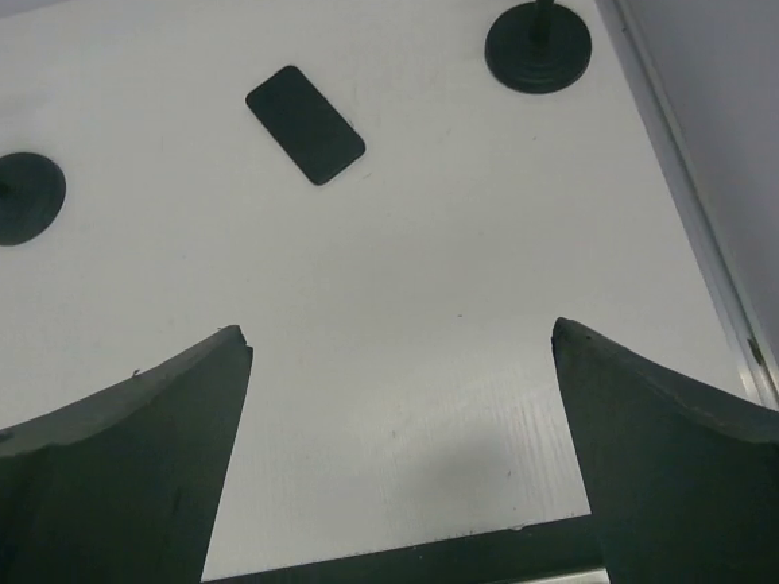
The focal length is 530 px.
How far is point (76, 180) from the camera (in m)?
0.58
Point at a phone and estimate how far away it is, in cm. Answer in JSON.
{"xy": [297, 115], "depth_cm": 55.9}
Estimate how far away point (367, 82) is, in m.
0.57
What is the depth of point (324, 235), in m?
0.52
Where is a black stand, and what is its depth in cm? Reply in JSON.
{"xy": [18, 193], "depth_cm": 56.1}
